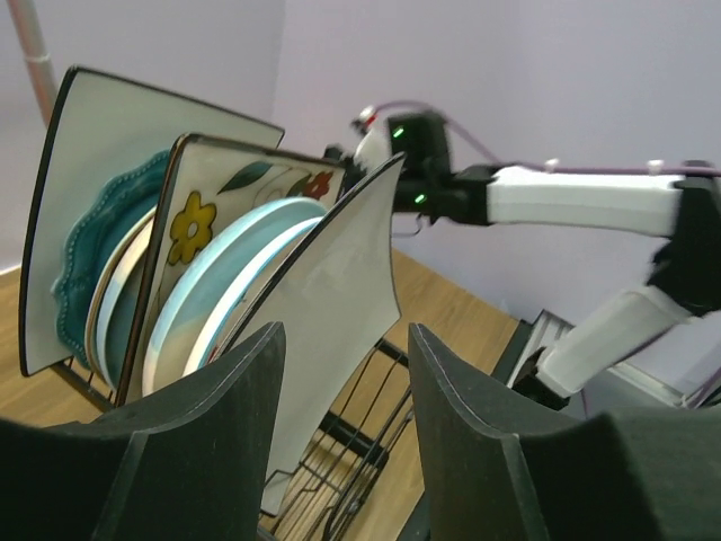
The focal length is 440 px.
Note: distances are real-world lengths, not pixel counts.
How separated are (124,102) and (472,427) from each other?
309mm

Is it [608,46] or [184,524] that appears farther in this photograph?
[608,46]

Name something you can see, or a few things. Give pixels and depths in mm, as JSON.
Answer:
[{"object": "dark teal scalloped plate", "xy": [85, 237], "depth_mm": 286}, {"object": "plain white square plate", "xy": [338, 304], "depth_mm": 324}]

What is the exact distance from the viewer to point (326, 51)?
35.01 inches

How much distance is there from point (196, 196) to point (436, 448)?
8.79 inches

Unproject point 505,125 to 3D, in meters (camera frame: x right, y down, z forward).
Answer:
(0.253, -0.268, 0.784)

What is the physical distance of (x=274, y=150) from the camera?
29.7cm

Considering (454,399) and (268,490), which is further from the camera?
(268,490)

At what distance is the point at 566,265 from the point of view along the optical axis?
0.843 meters

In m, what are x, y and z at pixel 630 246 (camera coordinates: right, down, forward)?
(0.470, -0.052, 0.769)

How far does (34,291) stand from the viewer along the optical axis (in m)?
0.284

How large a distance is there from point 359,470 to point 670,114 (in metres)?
0.684

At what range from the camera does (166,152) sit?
309 mm

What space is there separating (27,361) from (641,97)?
32.39 inches

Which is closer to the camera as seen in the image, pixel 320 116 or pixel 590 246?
pixel 590 246

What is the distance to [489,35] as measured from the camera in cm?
73.2

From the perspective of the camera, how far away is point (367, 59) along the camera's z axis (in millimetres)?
854

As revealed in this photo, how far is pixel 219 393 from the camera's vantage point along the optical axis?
8.6 cm
